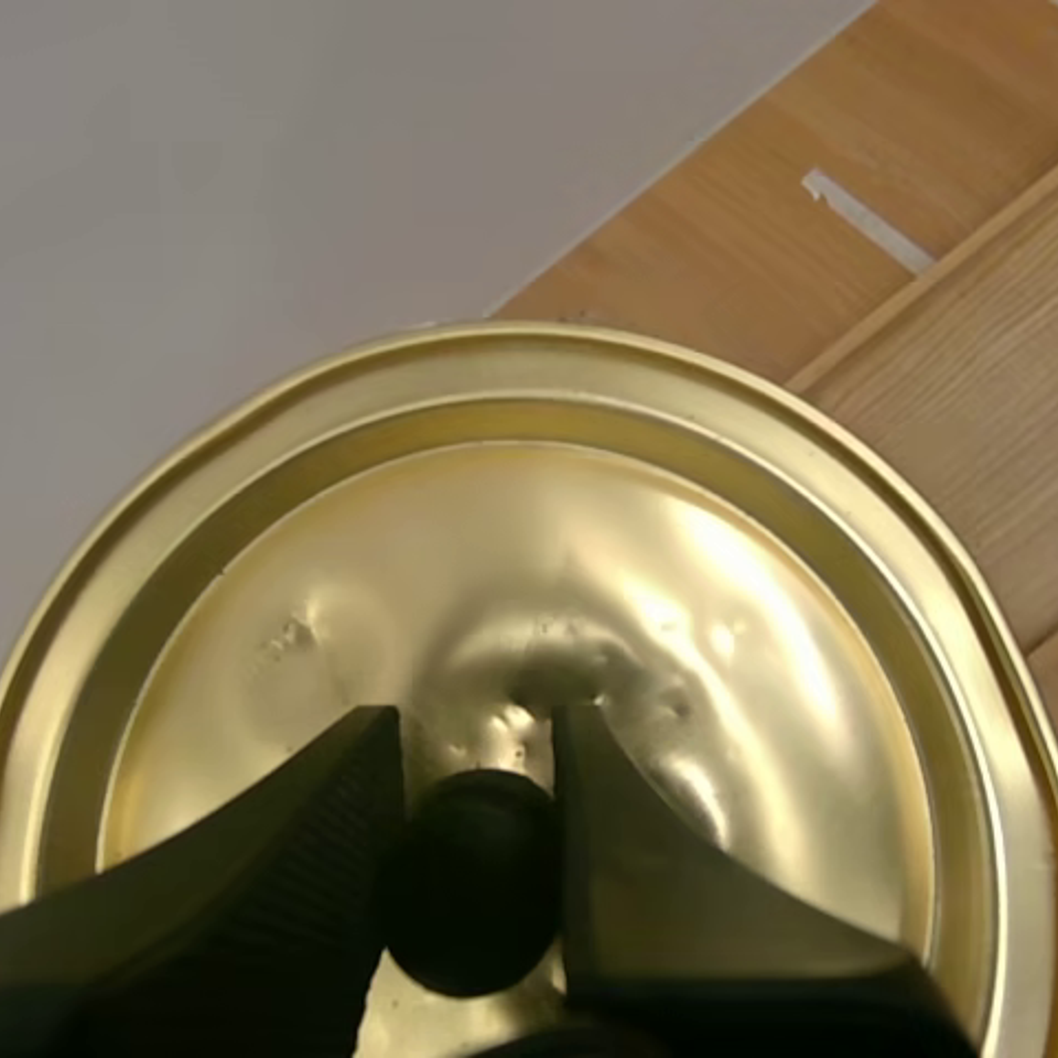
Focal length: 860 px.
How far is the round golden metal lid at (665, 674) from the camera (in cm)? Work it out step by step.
Real size: about 16.4 cm
Endpoints: (49, 595), (1046, 723)
Size in pixels = sqrt((1046 - 49)^2 + (723 - 595)^2) = 1005 px
Depth = focal length * real size / size in pixels = 860 * 16.4 / 1005 = 14.0 cm
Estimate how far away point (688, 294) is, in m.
0.51
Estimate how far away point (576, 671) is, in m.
0.15
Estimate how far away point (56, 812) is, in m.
0.14
